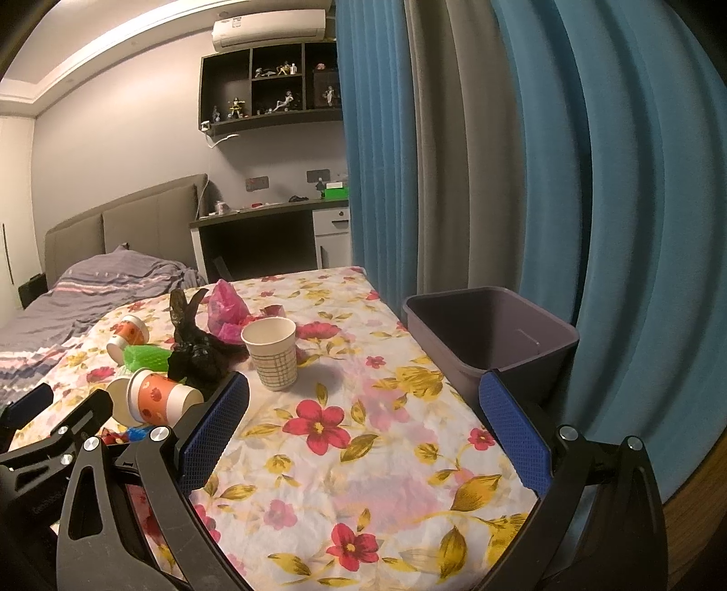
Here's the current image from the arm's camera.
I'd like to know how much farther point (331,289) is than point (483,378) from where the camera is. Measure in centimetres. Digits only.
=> 56.4
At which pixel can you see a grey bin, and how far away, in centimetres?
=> (491,337), 54.5 centimeters
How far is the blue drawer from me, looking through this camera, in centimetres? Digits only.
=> not in this picture
